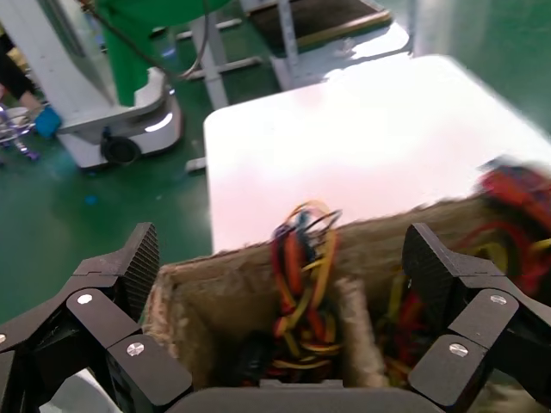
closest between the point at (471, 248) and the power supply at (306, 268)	power supply at (306, 268)
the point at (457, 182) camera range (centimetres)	60.7
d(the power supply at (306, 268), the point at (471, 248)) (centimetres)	11.1
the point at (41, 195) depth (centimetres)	206.2
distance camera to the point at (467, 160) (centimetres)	63.3
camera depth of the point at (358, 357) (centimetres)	20.4
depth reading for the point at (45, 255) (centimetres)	170.5
